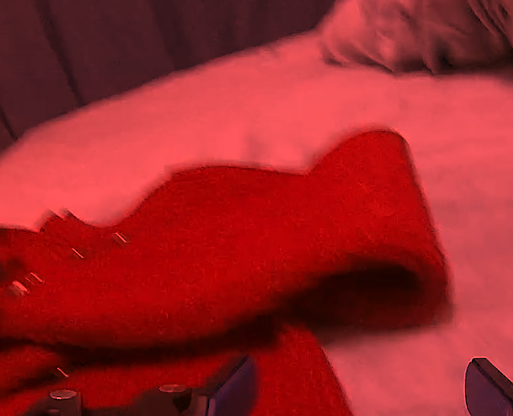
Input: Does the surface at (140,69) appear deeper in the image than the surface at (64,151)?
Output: yes
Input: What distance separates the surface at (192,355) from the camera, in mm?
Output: 218 mm
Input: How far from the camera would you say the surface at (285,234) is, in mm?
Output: 216 mm
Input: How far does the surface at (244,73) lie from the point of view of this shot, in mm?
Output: 1021 mm
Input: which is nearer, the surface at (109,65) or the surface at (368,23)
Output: the surface at (368,23)
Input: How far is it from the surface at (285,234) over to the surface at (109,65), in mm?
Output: 1148 mm
